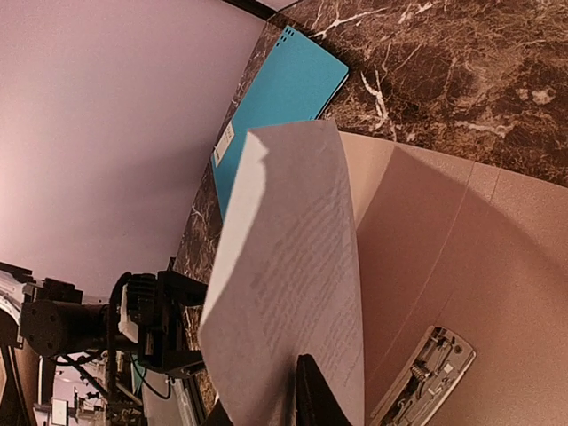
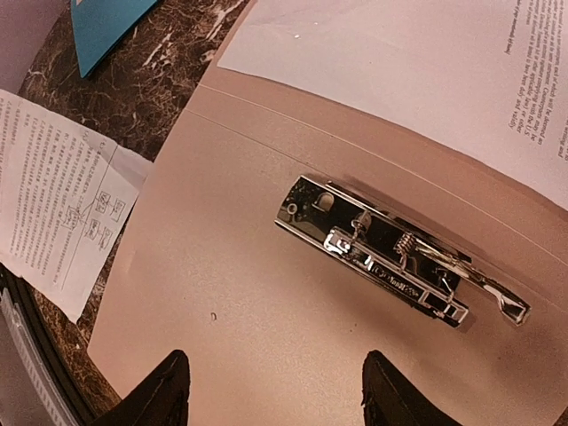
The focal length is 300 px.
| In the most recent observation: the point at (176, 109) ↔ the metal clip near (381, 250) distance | 17.1 centimetres |
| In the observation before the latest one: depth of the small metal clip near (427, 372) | 15.8 centimetres |
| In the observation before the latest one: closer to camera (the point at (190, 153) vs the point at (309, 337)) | The point at (309, 337) |
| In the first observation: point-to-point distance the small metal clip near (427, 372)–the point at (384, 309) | 5.7 centimetres |
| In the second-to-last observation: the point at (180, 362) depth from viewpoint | 26.8 centimetres |
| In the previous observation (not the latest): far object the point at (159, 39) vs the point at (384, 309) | The point at (159, 39) |
